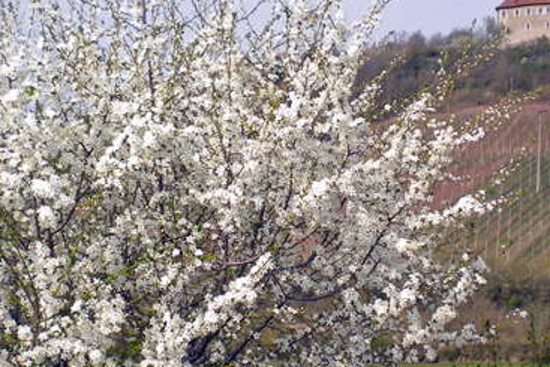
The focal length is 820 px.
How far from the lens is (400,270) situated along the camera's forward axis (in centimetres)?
485

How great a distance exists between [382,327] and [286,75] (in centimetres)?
166

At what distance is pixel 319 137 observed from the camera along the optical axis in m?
5.00

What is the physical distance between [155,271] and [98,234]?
1.86 ft

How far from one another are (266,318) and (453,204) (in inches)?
52.1

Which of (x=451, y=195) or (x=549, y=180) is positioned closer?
(x=451, y=195)

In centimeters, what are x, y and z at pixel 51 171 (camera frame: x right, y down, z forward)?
(-122, -6, 450)

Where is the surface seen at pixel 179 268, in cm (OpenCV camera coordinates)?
(-51, 46, 434)

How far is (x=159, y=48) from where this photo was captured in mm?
5111

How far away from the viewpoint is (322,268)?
4882 mm

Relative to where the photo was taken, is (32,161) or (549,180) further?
(549,180)

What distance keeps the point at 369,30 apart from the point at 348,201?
3.95ft

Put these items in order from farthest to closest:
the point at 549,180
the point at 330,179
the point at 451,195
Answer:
the point at 549,180
the point at 451,195
the point at 330,179

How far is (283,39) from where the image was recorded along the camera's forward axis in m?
5.38

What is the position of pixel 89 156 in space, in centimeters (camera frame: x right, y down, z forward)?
(-107, -15, 476)

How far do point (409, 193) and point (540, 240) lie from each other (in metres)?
30.7

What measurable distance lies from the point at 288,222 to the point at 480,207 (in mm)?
1128

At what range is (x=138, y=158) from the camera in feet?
14.2

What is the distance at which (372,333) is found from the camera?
16.5ft

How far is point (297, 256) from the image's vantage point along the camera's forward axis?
4784 mm

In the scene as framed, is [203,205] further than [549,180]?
No

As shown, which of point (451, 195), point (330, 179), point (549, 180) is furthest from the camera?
point (549, 180)

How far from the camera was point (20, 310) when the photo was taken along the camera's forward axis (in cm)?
456
